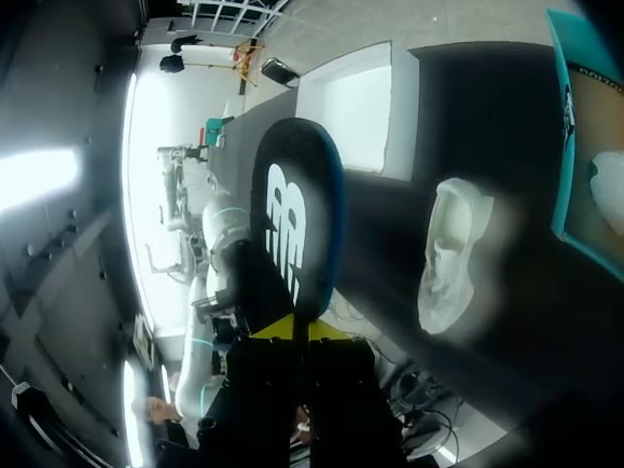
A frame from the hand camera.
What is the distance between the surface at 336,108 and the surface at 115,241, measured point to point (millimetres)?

4960 mm.

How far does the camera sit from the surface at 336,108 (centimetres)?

61.4 cm.

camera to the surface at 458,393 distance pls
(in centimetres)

32.8 cm.

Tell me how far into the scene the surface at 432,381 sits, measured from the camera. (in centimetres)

96.0 cm.

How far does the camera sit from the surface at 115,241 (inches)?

133.0 in.

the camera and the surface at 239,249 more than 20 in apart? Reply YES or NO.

NO.

